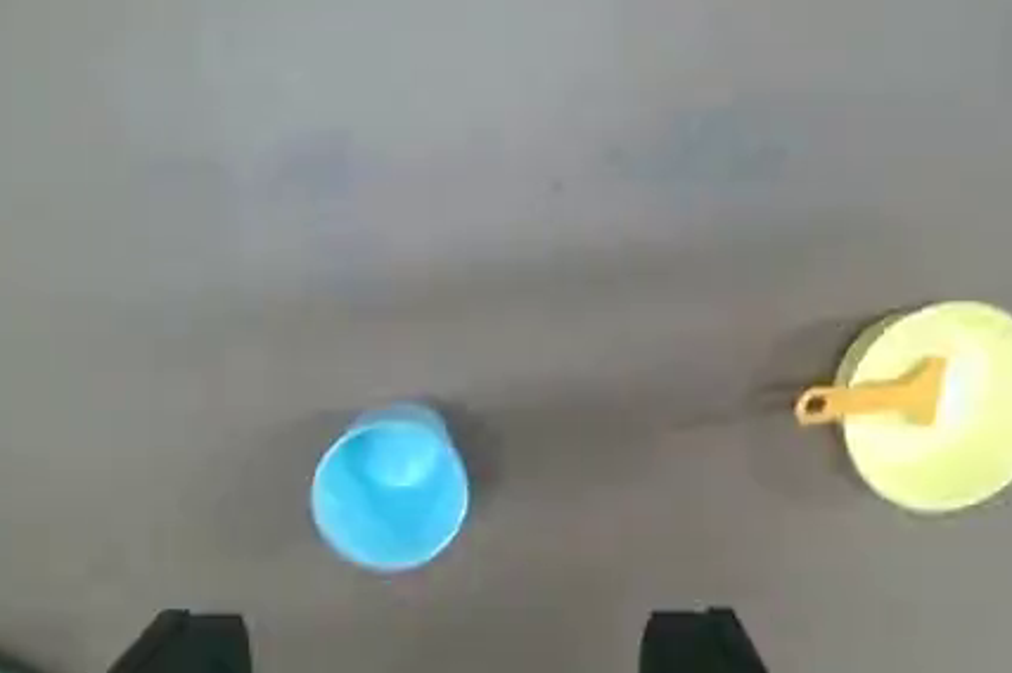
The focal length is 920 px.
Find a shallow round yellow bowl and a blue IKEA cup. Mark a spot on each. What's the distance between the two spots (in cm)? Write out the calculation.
Shallow round yellow bowl: at (944, 465), depth ≈ 54.0 cm
Blue IKEA cup: at (392, 477), depth ≈ 53.1 cm
Offset in the image plane ≈ 32.5 cm
Depth offset = 54.0 - 53.1 = 0.9 cm
Straight-line distance = √(offset in the image plane² + depth offset²) = √(32.5² + 0.9²) = 32.5 cm
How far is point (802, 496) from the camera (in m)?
0.56
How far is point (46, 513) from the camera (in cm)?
53.0
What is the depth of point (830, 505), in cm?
55.9
